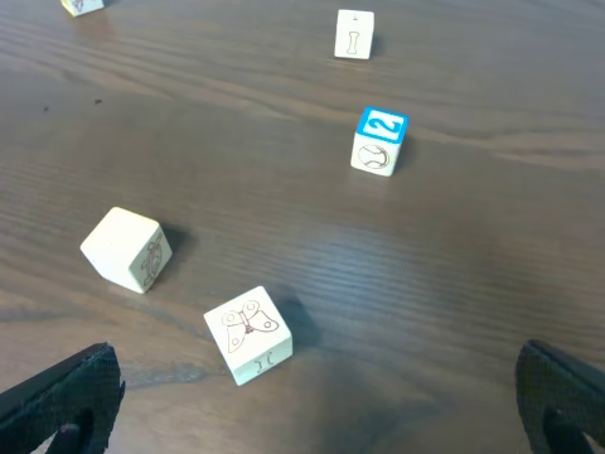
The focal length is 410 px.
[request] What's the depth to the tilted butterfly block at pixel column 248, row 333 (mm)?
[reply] 182 mm.
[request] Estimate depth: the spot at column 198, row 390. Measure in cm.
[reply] 19.5 cm.
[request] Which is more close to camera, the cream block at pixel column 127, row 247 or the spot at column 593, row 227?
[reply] The cream block at pixel column 127, row 247.
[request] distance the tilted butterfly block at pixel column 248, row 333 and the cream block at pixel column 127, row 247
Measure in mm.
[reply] 76 mm.
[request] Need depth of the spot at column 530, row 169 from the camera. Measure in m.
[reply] 0.280 m.
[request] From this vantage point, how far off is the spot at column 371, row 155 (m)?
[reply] 0.262 m.
